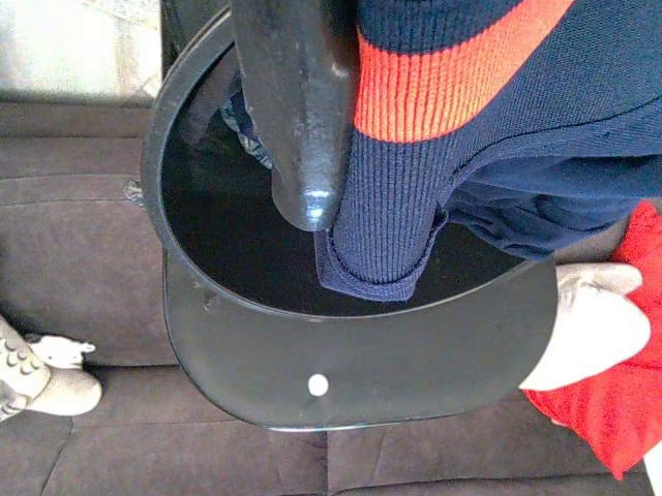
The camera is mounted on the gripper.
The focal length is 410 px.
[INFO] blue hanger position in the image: not in view
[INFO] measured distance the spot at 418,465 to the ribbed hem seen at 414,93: 103.7 cm
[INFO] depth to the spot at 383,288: 9.4 cm
